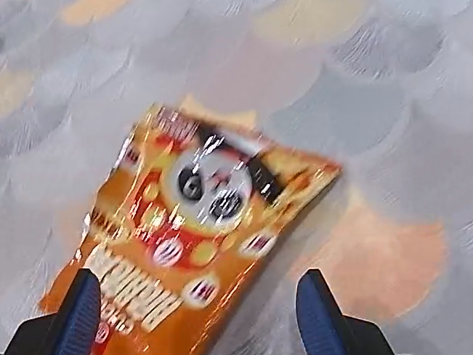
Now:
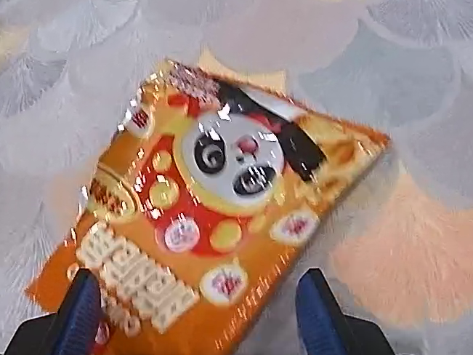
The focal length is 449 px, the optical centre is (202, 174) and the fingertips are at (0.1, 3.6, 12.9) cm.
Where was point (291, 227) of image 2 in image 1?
[256, 244]
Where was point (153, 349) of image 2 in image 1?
[144, 346]
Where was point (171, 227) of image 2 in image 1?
[159, 246]
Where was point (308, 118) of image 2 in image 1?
[271, 152]
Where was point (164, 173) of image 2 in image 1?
[153, 202]
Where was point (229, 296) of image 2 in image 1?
[205, 301]
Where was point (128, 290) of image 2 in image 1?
[123, 299]
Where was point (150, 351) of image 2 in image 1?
[142, 348]
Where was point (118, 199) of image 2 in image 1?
[115, 225]
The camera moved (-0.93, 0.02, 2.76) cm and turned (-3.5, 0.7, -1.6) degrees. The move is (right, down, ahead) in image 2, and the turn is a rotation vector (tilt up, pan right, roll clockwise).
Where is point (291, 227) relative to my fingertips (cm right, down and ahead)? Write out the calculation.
Same point in image 1: (256, 244)
Lens distortion: small
With the camera's turn undone = (256, 244) rotated by (3.5, -0.7, 1.6) degrees = (248, 217)
Disparity in x = 248 - 291 = -43 px
Pixels from centre = 248 - 202 = 46 px
Depth = (focal length × move right - pixels from centre × move ahead) / disparity = (449 × (-0.93) - 46 × 2.76) / (-43) = (-417.57 - 126.96) / (-43) = -544.53 / (-43) = 12.7 cm
Right of the camera = (x - centre x) × depth / focal length = (291 - 202) × 12.7 / 449 = 2.5 cm
Down from the camera = (y - centre y) × depth / focal length = (227 - 174) × 12.7 / 449 = 1.5 cm
From the fingertips = (right, down, depth) - fingertips = (2.5, 1.5, 12.7) - (0.1, 3.6, 12.9) = (2.4, -2.1, -0.2) cm
Between the fingers? no
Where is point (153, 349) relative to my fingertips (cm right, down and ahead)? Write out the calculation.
Same point in image 1: (144, 346)
Lens distortion: large, but it has little effect on this depth
With the camera's turn undone = (144, 346) rotated by (3.5, -0.7, 1.6) degrees = (135, 314)
Disparity in y = 314 - 349 = -35 px
Pixels from centre = 314 - 174 = 140 px
Depth = (focal length × move down - pixels from centre × move ahead) / disparity = (449 × 0.02 - 140 × 2.76) / (-35) = (8.98 - 386.4) / (-35) = -377.42 / (-35) = 10.8 cm
Right of the camera ≈ -1.3 cm
Down from the camera ≈ 4.5 cm
From the fingertips = (right, down, depth) - fingertips = (-1.3, 4.5, 10.8) - (0.1, 3.6, 12.9) = (-1.4, 0.9, -2.1) cm
Between the fingers? yes
